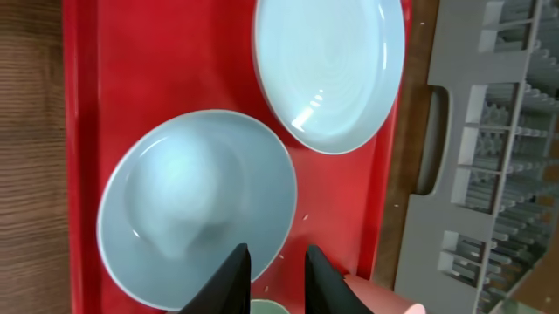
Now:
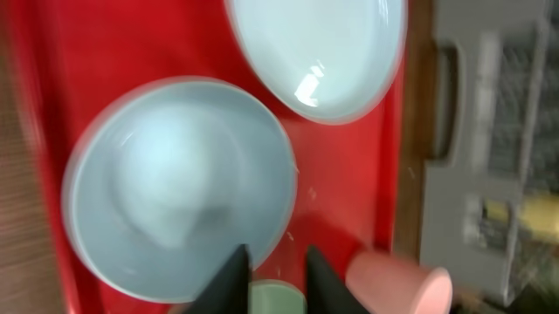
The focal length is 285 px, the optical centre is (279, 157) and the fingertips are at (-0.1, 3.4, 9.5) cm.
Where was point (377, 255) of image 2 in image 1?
[359, 279]
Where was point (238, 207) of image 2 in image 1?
[238, 223]
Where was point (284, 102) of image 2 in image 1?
[290, 132]
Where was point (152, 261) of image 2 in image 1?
[156, 269]
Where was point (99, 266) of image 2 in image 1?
[112, 267]
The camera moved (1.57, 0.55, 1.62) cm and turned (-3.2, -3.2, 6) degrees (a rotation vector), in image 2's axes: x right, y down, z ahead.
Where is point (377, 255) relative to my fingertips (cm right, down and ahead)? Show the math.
In image 1: (359, 279)
Lens distortion: small
Corrected for the turn = (359, 279) rotated by (3.2, 3.2, -6) degrees = (386, 253)
Parallax in x = 386 - 377 = 9 px, too small to triangulate
Depth ≈ 30.0 cm
Right of the camera = (x - centre x) * depth / focal length = (377 - 279) * 30.0 / 285 = 10.3 cm
Down from the camera = (y - centre y) * depth / focal length = (255 - 157) * 30.0 / 285 = 10.3 cm
From the fingertips = (right, down, depth) - fingertips = (10.3, 10.3, 30.0) - (-0.1, 3.4, 9.5) = (10.4, 6.9, 20.5) cm
Would the fingertips close on that exact spot? no
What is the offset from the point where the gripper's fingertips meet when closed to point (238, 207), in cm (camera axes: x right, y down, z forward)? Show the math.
In image 1: (238, 223)
Lens distortion: small
Corrected for the turn = (238, 223) rotated by (3.2, 3.2, -6) degrees = (261, 209)
Parallax in x = 261 - 238 = 23 px
Pixels from centre = 261 - 279 = -18 px
Depth = (focal length * move right - pixels from centre * move ahead) / parallax = (285 * 1.57 - (-18) * 1.62) / 23 = (447.45 - (-29.16)) / 23 = 476.61 / 23 = 20.7 cm
Right of the camera = (x - centre x) * depth / focal length = (238 - 279) * 20.7 / 285 = -3.0 cm
Down from the camera = (y - centre y) * depth / focal length = (207 - 157) * 20.7 / 285 = 3.6 cm
From the fingertips = (right, down, depth) - fingertips = (-3.0, 3.6, 20.7) - (-0.1, 3.4, 9.5) = (-2.9, 0.2, 11.2) cm
Would the fingertips close on that exact spot? no
